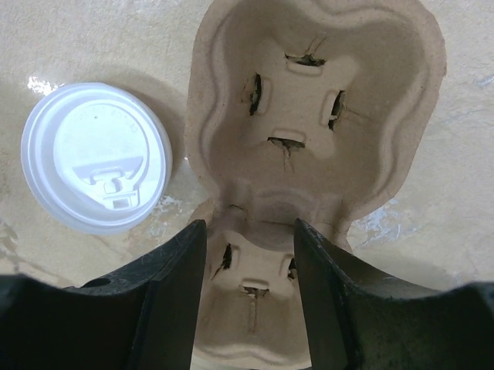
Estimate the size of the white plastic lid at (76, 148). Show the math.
True span ≈ 9.3 cm
Opposite edges: (26, 123), (162, 191)
Apparent span = sqrt((162 - 26)^2 + (191 - 123)^2) = 152 px
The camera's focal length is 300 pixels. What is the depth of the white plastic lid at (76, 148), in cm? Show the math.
Depth = focal length * true span / apparent span = 300 * 9.3 / 152 = 18.4 cm
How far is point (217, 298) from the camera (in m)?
0.21
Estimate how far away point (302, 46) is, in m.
0.15
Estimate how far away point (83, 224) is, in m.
0.20
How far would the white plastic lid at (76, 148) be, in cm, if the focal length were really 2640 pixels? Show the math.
Depth = focal length * true span / apparent span = 2640 * 9.3 / 152 = 161.5 cm
